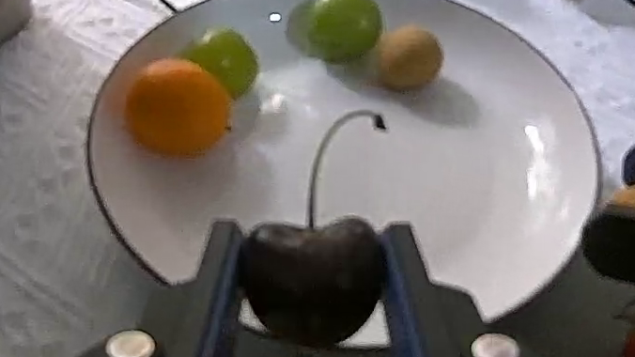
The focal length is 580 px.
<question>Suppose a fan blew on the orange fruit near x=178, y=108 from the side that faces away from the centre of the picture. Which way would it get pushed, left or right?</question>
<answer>right</answer>
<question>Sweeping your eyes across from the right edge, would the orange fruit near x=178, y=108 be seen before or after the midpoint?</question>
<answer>after</answer>
